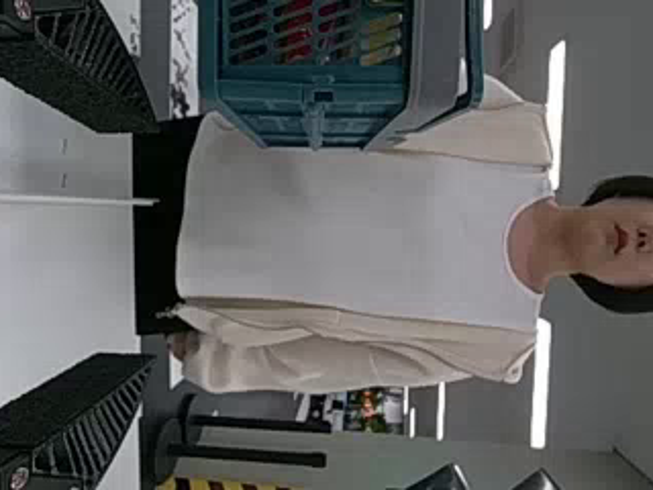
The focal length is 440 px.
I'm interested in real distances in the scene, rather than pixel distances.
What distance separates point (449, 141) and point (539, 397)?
13.144 feet

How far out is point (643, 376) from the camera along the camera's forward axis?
2.595 metres

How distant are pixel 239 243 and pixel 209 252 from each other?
0.150ft

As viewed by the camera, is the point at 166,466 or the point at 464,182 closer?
the point at 464,182

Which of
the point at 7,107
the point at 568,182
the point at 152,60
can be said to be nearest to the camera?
the point at 7,107

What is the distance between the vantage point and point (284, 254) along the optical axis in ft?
2.094

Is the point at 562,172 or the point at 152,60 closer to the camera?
the point at 152,60

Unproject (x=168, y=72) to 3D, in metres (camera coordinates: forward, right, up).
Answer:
(2.299, -0.837, 0.913)

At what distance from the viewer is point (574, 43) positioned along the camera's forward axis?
358.3 centimetres

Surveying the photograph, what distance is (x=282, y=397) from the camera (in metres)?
5.908

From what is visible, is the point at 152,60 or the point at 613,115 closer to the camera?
the point at 152,60

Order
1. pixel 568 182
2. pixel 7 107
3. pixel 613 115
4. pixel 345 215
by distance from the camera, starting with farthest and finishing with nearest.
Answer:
1. pixel 568 182
2. pixel 613 115
3. pixel 345 215
4. pixel 7 107

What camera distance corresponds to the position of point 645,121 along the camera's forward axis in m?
2.661

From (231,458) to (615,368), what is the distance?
2445mm

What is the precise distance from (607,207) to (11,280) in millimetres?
747

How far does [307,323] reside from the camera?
63.4 cm

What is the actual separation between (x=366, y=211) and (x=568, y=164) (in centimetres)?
360.2

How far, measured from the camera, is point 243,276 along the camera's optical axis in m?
0.637

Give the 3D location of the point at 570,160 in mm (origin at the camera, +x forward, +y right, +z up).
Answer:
(3588, 1952, 681)

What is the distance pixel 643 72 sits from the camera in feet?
8.833

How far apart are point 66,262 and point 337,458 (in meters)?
2.590

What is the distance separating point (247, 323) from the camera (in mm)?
632

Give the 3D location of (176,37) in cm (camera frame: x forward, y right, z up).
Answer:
(239.4, -82.8, 114.3)
